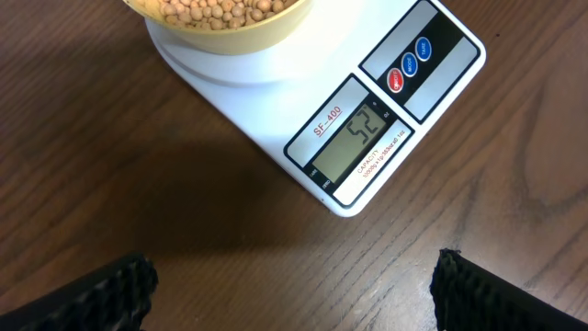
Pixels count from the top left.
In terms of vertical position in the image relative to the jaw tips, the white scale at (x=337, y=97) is further up.
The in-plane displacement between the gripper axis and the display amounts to 4 cm to the right and 1 cm up.
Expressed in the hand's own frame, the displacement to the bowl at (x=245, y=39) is 2 cm to the left, 6 cm up and 9 cm forward.
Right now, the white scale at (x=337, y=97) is 12 cm from the gripper tips.
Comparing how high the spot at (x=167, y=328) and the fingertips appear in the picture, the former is lower.
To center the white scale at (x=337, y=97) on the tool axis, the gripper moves 3 cm to the right and 3 cm up.
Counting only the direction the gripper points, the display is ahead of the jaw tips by 11 cm.
